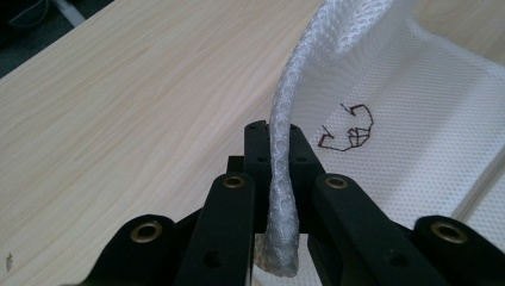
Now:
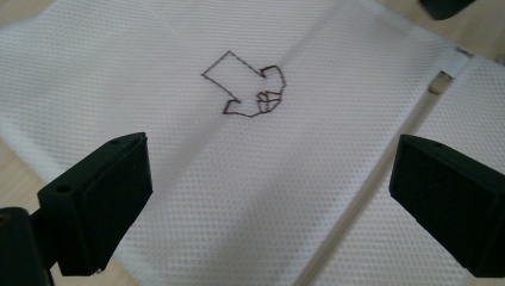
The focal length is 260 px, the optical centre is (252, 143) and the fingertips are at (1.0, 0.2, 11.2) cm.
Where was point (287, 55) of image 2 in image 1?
[374, 95]
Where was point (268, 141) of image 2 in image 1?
[359, 172]
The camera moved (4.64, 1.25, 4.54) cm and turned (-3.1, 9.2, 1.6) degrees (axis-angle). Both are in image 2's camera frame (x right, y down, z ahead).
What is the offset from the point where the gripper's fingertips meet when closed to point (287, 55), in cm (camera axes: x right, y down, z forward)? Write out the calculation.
In image 1: (374, 95)
Lens distortion: small
Without the rotation = (374, 95) rotated by (3.1, -9.2, -1.6) degrees = (326, 81)
Parallax in x = 326 - 287 = 39 px
Pixels from centre = 326 - 252 = 74 px
Depth = (focal length · move right - pixels from centre · move ahead) / parallax = (260 · 4.64 - 74 · 4.54) / 39 = (1206.4 - 335.96) / 39 = 870.44 / 39 = 22.3 cm
Right of the camera = (x - centre x) · depth / focal length = (287 - 252) · 22.3 / 260 = 3.0 cm
Down from the camera = (y - centre y) · depth / focal length = (55 - 143) · 22.3 / 260 = -7.5 cm
Offset = (right, down, depth) - fingertips = (3.0, -7.5, 22.3) - (1.0, 0.2, 11.2) = (2.0, -7.7, 11.1) cm
Between the fingers? no
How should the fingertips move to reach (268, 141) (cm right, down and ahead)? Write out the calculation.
In image 1: (359, 172)
Lens distortion: small
Without the rotation = (359, 172) rotated by (3.1, -9.2, -1.6) degrees = (313, 154)
Parallax in x = 313 - 268 = 45 px
Pixels from centre = 313 - 252 = 61 px
Depth = (focal length · move right - pixels from centre · move ahead) / parallax = (260 · 4.64 - 61 · 4.54) / 45 = (1206.4 - 276.94) / 45 = 929.46 / 45 = 20.7 cm
Right of the camera = (x - centre x) · depth / focal length = (268 - 252) · 20.7 / 260 = 1.3 cm
Down from the camera = (y - centre y) · depth / focal length = (141 - 143) · 20.7 / 260 = -0.2 cm
Offset = (right, down, depth) - fingertips = (1.3, -0.2, 20.7) - (1.0, 0.2, 11.2) = (0.3, -0.4, 9.5) cm
Between the fingers? no
